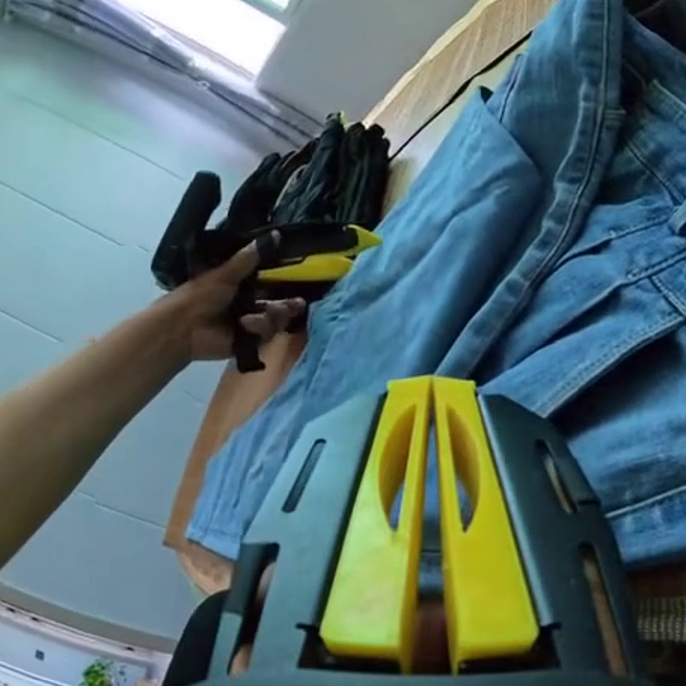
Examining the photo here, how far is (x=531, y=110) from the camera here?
0.908ft

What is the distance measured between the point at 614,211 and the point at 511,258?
0.259 ft

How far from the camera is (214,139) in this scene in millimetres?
2799

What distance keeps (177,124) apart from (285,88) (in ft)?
2.498

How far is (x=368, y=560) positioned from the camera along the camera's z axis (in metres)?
0.068

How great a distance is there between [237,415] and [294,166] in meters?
0.736

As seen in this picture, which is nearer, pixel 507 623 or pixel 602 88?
pixel 507 623

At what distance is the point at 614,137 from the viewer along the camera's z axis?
0.748 feet

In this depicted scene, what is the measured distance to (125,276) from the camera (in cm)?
221.3

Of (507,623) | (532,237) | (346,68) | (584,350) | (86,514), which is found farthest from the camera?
(346,68)

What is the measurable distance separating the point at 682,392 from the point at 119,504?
219.1 cm

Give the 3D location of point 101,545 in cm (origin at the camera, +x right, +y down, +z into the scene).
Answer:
(-117.7, 87.4, 170.5)

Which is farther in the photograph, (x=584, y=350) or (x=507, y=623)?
(x=584, y=350)

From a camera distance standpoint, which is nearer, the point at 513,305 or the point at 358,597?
the point at 358,597

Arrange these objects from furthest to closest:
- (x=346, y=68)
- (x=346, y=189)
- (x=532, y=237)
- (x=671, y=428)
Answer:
(x=346, y=68) → (x=346, y=189) → (x=532, y=237) → (x=671, y=428)

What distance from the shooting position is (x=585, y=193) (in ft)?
0.776

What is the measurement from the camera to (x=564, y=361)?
19.1 cm

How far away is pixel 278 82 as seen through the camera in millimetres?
2596

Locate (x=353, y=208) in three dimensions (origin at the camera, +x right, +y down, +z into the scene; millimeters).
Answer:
(12, -224, 699)

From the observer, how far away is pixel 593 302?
0.197m

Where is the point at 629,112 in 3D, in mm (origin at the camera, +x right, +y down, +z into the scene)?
(189, -173, 233)

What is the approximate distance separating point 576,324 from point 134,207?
2.689 meters

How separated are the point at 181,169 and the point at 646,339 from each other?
9.697 feet
